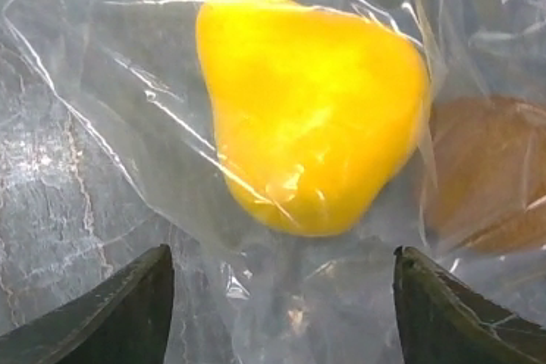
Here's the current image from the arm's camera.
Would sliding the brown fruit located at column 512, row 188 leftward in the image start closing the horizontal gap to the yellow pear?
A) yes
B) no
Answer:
A
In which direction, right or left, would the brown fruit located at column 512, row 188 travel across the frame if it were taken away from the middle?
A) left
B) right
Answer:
B
